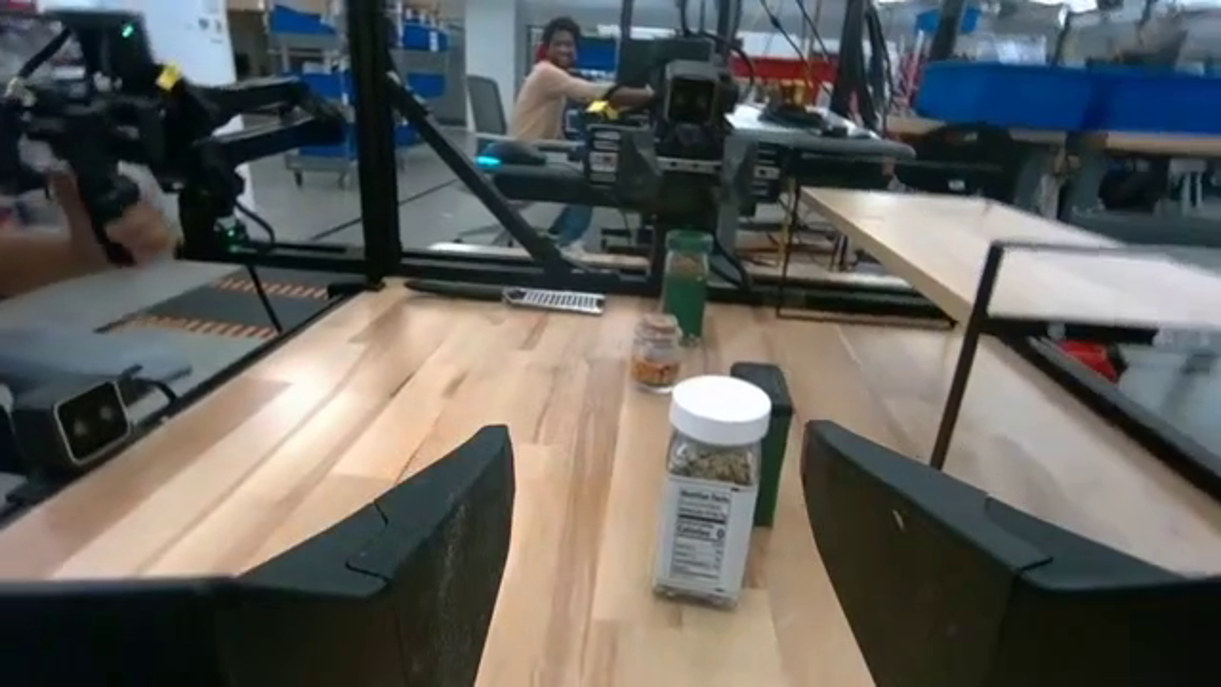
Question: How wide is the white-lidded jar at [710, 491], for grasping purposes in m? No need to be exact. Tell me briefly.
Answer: For the white-lidded jar at [710, 491], the width is 0.04 meters.

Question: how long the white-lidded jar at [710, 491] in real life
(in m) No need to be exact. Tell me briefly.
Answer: A ruler laid along the white-lidded jar at [710, 491] would read about 0.11 meters.

